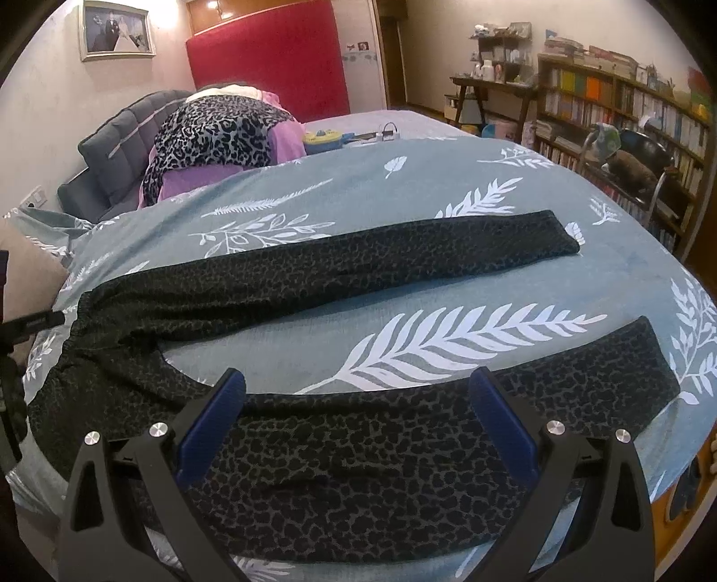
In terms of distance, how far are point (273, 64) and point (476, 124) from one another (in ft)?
8.361

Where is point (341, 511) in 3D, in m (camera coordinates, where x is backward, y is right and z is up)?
(-0.147, -0.010, -0.153)

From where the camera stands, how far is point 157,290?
347mm

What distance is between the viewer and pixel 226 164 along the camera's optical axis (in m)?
0.875

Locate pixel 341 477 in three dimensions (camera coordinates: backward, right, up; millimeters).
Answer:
(-163, -10, -131)

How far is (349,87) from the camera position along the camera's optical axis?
2.880m

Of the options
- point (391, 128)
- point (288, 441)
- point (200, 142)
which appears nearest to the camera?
point (288, 441)

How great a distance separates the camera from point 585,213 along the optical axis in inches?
15.06

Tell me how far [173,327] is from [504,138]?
299.4cm

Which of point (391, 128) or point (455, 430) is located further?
point (391, 128)

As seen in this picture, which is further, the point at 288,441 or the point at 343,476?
the point at 288,441

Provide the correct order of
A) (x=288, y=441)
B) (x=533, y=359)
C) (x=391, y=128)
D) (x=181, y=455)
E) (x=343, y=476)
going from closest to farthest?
(x=181, y=455)
(x=343, y=476)
(x=288, y=441)
(x=533, y=359)
(x=391, y=128)

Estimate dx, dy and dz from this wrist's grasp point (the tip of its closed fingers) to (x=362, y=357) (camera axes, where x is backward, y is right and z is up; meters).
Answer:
(-0.130, 0.005, -0.026)

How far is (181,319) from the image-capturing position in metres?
0.304

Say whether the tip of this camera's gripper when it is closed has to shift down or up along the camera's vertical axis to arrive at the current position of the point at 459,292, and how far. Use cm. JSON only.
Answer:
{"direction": "up", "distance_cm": 3.7}

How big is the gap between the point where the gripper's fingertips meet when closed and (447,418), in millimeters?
107

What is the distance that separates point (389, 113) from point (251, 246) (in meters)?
2.324

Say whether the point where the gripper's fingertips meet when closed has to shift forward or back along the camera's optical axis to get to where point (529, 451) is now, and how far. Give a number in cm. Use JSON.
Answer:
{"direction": "back", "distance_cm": 7.2}

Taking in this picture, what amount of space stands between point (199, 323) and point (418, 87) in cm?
554.8

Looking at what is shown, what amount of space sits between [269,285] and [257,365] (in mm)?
100

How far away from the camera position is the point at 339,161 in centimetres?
60.6

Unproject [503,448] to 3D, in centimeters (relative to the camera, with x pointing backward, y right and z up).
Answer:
(-7.3, 5.0, -5.3)

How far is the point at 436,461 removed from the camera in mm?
164

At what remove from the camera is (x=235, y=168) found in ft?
2.906

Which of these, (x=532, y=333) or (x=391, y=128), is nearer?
(x=532, y=333)

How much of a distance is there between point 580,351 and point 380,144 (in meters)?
0.647

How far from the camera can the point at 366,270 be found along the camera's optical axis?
0.335 metres
